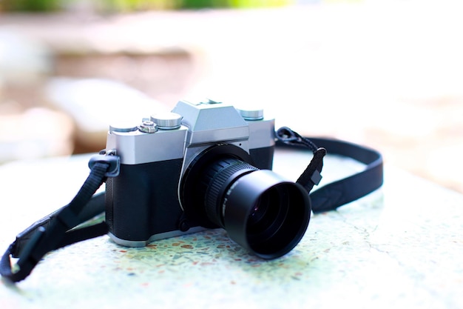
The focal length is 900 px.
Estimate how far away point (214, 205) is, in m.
0.503
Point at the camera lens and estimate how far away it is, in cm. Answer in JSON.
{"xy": [248, 204], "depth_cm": 47.3}
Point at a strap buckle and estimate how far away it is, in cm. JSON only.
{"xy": [108, 160], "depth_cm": 48.8}
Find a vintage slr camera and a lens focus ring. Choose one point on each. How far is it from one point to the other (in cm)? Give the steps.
Vintage slr camera: pixel (203, 179), depth ≈ 51.5 cm
Lens focus ring: pixel (222, 184), depth ≈ 50.1 cm
Difference in the image plane ≈ 1.1 cm
Depth difference = 51.5 - 50.1 = 1.4 cm
Total distance = √(difference in the image plane² + depth difference²) = √(1.1² + 1.4²) = 1.8 cm
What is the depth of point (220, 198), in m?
0.498
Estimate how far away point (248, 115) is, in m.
0.541
